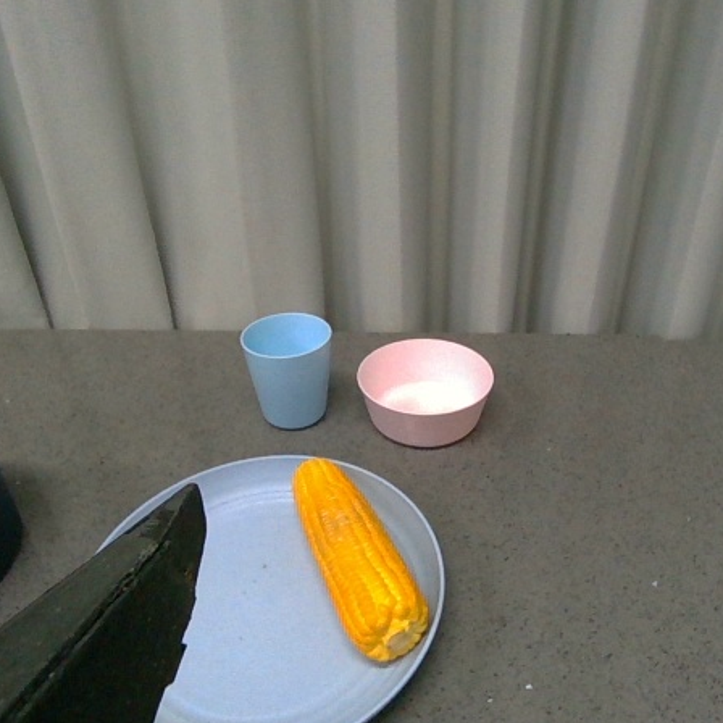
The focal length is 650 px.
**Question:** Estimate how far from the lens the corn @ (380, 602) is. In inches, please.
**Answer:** Approximately 14.0 in.

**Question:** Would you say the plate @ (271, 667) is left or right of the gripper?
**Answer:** For the plate @ (271, 667), it's left.

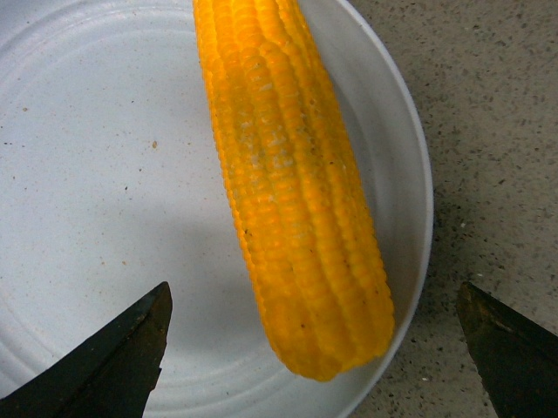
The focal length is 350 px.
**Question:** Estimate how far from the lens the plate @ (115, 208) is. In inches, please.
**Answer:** Approximately 6.0 in.

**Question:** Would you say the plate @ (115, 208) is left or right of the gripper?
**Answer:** For the plate @ (115, 208), it's left.

